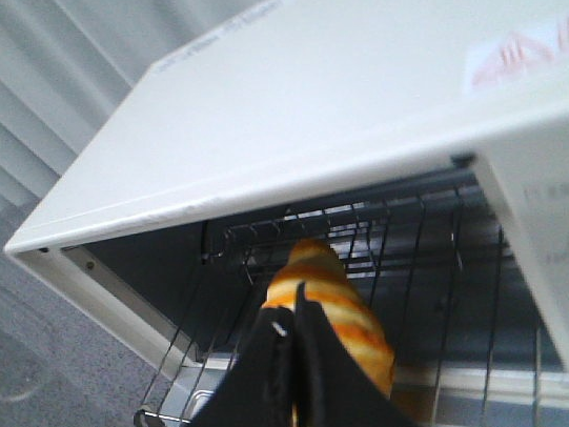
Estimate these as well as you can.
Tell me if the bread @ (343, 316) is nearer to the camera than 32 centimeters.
yes

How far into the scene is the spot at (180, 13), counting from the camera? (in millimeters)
approx. 643 millimeters

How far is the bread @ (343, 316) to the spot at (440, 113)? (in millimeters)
approx. 121 millimeters

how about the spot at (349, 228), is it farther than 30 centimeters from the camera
yes

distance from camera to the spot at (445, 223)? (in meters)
approx. 0.368 meters

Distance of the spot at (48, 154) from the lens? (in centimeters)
approx. 100.7 centimeters

